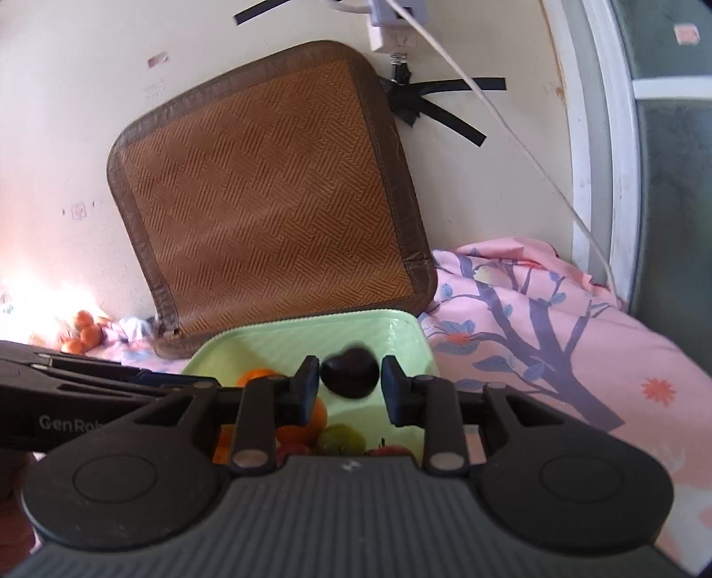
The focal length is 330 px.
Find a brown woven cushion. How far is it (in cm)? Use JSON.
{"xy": [267, 209], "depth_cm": 38.3}
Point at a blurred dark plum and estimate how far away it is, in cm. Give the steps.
Location: (349, 372)
Opposite edges: (326, 387), (377, 361)
Size in the image = √((377 − 326)² + (387 − 361)²) = 57 px
True size ≈ 2.4 cm
Distance from the camera = focal length × true size / size in the image = 330 × 2.4 / 57 = 13.9 cm
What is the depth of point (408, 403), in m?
0.094
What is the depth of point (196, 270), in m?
0.411
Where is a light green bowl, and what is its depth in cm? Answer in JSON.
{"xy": [401, 324], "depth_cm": 23.9}
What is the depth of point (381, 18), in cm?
26.4
